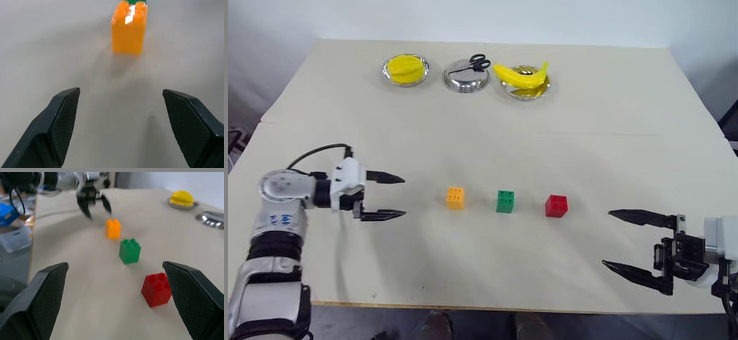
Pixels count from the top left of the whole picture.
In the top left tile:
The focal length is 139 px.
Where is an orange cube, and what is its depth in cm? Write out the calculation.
Location: (129, 28)
Endpoints: (111, 25), (145, 28)
Span in pixels = sqrt((145 - 111)^2 + (28 - 25)^2) = 34 px
Actual span ≈ 3.6 cm
Depth = focal length * actual span / span in pixels = 139 * 3.6 / 34 = 14.7 cm
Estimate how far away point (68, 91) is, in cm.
8.9
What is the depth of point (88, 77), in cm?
15.9
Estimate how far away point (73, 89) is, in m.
0.093
